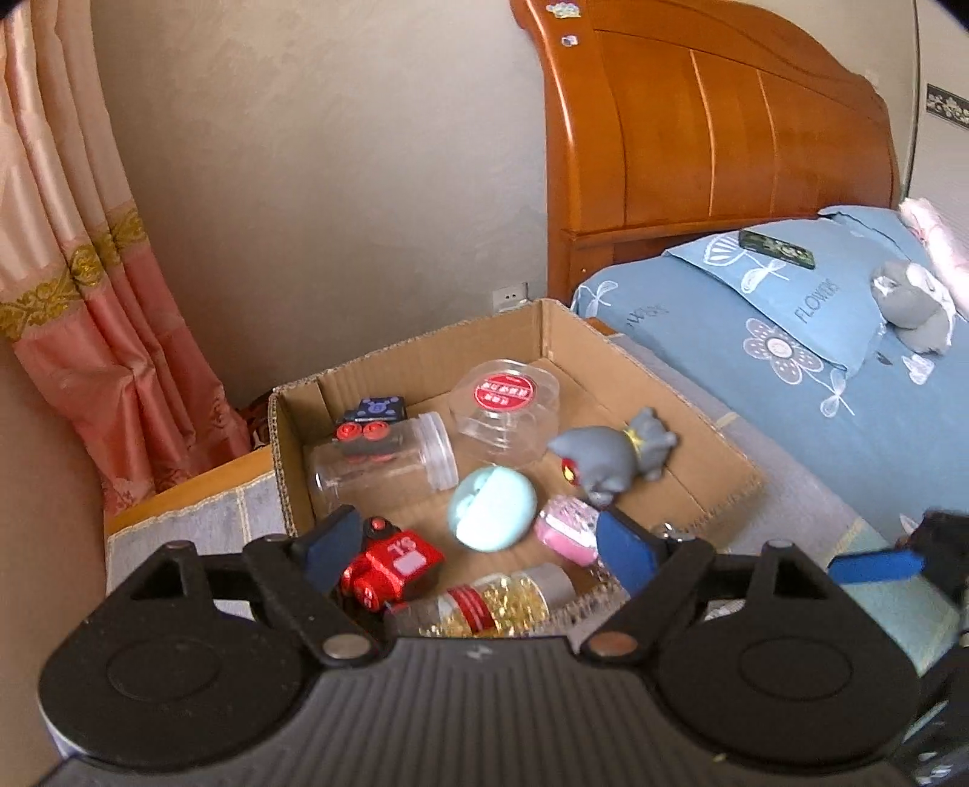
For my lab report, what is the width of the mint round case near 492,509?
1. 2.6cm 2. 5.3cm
2
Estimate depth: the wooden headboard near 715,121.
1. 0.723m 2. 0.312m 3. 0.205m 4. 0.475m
1
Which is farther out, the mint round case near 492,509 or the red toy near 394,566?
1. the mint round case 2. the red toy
1
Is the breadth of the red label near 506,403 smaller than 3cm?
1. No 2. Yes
1
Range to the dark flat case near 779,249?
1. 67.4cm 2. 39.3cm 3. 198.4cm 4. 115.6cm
1
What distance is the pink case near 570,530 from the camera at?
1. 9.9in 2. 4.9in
1
